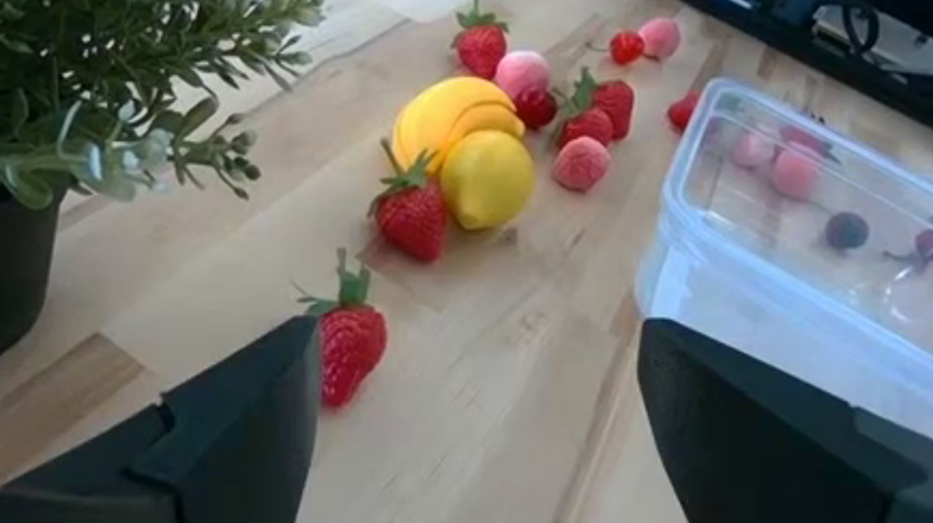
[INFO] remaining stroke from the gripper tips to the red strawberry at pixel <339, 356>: 10.3 centimetres
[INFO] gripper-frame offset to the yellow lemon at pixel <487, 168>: right by 2.0 centimetres, down by 2.7 centimetres, forward by 20.7 centimetres
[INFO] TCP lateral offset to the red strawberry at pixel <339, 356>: left by 3.7 centimetres
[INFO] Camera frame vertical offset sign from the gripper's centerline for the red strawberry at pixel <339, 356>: down
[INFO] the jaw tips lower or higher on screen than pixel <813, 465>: higher
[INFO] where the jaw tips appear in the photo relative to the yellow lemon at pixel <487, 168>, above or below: below
